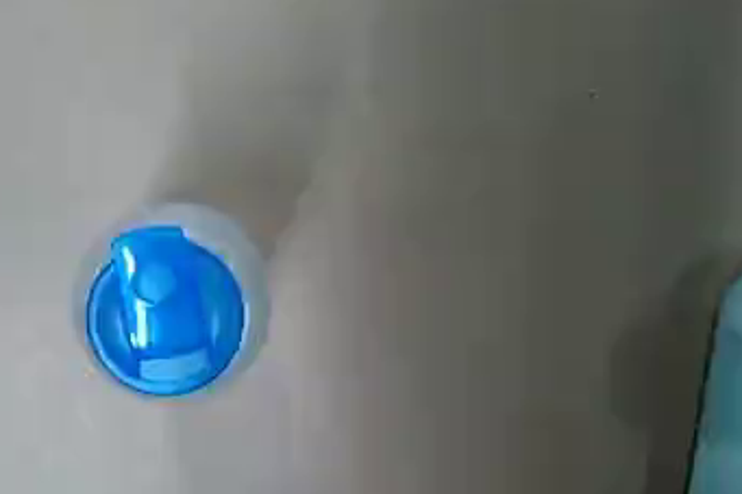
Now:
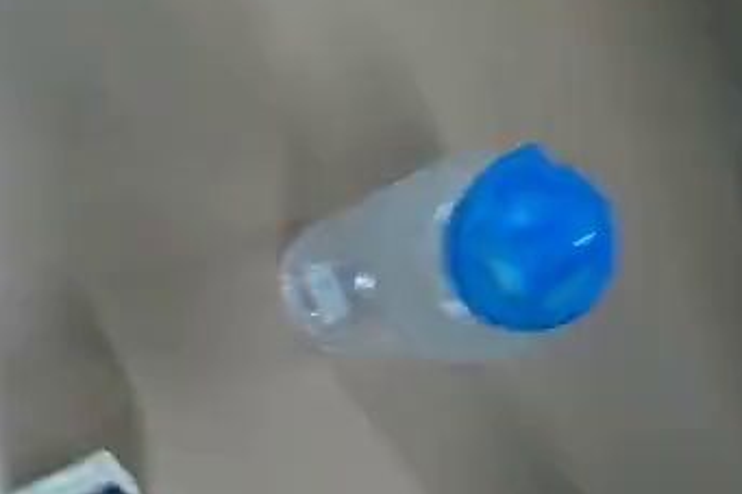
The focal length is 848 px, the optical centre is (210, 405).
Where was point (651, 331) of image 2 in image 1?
[462, 445]
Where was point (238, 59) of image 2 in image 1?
[176, 24]
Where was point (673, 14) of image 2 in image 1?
[624, 159]
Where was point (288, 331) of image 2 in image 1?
hidden
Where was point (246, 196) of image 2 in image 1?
[132, 156]
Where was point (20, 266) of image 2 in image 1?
out of view
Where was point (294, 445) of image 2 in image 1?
[86, 395]
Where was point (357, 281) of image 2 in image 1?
hidden
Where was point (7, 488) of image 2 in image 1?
out of view
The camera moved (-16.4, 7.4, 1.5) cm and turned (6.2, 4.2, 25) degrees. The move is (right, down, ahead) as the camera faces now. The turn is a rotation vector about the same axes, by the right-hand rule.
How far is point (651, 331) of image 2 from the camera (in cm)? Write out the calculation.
Same point in image 1: (462, 445)
Lens distortion: small
With the camera's turn undone = (462, 445) rotated by (-6.2, -4.2, -25) degrees = (411, 437)
Parallax in x = 411 - 651 = -240 px
Pixels from centre = 411 - 210 = 201 px
Depth = (focal length * move right - pixels from centre * move ahead) / parallax = (848 * (-16.4) - 201 * 1.5) / (-240) = (-13907.2 - 301.5) / (-240) = -14208.7 / (-240) = 59.2 cm
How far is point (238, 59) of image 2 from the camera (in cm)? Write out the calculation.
Same point in image 1: (176, 24)
Lens distortion: small
With the camera's turn undone = (176, 24) rotated by (-6.2, -4.2, -25) degrees = (-17, 184)
Parallax in x = -17 - 238 = -255 px
Pixels from centre = -17 - 210 = -227 px
Depth = (focal length * move right - pixels from centre * move ahead) / parallax = (848 * (-16.4) - (-227) * 1.5) / (-255) = (-13907.2 - (-340.5)) / (-255) = -13566.7 / (-255) = 53.2 cm
